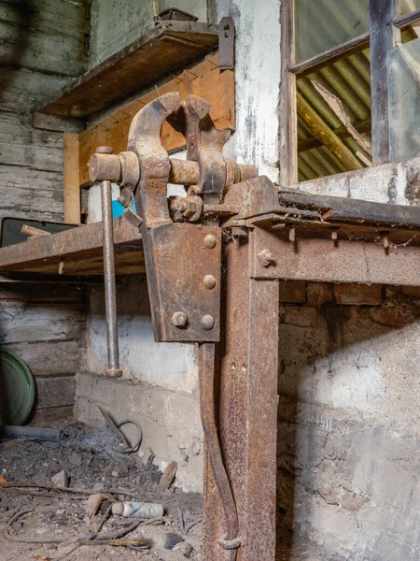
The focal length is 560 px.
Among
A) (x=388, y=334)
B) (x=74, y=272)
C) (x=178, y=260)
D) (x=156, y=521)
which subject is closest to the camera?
(x=178, y=260)

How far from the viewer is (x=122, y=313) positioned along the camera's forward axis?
14.0ft

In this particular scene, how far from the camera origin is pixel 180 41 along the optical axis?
3100 millimetres

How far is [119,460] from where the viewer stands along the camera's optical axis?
12.0ft

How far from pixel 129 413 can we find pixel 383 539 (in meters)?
2.09

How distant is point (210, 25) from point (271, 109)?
0.60 meters

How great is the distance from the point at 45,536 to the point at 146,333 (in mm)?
1594

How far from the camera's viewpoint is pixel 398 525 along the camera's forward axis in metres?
2.24

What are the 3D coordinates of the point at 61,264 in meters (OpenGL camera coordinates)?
(-0.81, 0.09, -3.04)

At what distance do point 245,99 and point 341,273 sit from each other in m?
1.61

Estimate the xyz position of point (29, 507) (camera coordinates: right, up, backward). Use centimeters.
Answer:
(-95, -119, -294)

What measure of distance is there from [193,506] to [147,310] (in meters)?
1.40

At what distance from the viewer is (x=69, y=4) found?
15.0 feet

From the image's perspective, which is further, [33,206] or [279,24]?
[33,206]

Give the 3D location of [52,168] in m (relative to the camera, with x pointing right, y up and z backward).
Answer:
(-1.28, 0.91, -4.55)

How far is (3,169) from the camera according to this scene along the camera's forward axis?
4301mm

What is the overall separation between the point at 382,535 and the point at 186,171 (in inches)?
68.3

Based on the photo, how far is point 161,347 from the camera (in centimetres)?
379

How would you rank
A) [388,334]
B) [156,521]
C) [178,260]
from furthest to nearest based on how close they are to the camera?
[156,521] → [388,334] → [178,260]

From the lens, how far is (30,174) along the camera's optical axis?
4.43 m

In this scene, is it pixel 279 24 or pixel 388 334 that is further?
pixel 279 24

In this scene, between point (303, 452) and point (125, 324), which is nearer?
point (303, 452)

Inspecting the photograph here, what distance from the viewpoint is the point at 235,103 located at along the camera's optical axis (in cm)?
302
